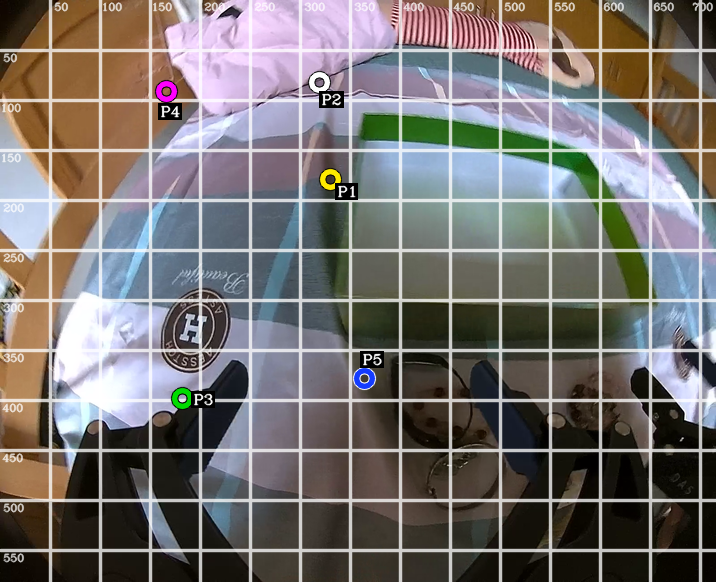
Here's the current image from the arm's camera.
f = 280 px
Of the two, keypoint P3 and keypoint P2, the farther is keypoint P2.
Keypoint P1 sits 11.5 inches from the camera.
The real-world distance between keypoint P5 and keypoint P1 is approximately 8.4 inches.
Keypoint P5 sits 7.7 inches from the camera.
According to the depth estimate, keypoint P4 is 13.8 inches from the camera.
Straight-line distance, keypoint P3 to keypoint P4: 22.6 inches.
